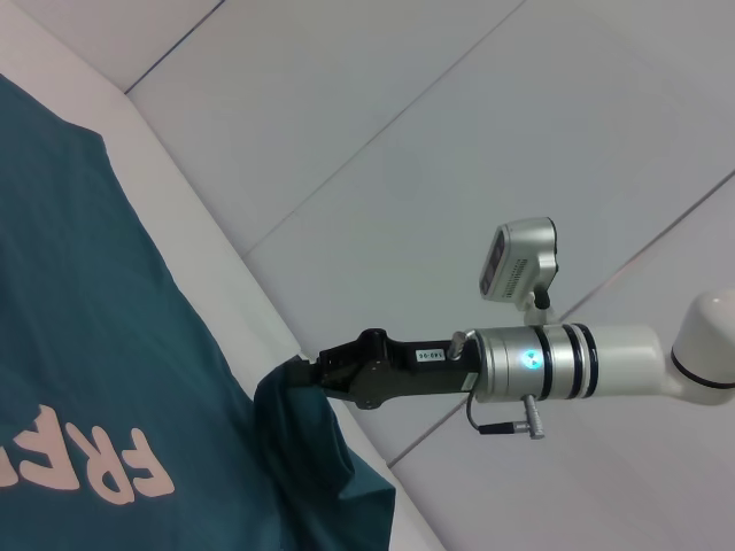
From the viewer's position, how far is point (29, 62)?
2.703 feet

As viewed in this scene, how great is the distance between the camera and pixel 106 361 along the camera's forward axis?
457 mm

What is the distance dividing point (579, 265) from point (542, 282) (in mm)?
341

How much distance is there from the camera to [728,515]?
0.754 metres

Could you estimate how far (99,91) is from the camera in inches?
40.49

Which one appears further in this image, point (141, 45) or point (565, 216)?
point (141, 45)

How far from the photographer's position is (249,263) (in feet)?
3.397

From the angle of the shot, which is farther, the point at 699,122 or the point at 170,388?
the point at 699,122

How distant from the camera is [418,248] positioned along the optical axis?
94.7 centimetres

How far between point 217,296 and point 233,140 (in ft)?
1.271

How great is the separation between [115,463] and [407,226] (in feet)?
2.071

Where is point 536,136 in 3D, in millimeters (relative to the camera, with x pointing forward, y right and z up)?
(917, 231, 189)

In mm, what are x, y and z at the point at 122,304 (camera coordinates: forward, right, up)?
(543, -183, -19)

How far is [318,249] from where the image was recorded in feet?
3.289

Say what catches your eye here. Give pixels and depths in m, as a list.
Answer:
- cloth (311, 448): 0.537 m

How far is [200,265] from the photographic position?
0.822 meters

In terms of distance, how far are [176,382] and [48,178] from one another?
225 millimetres

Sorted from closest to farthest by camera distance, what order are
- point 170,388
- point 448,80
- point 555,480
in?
point 170,388
point 555,480
point 448,80
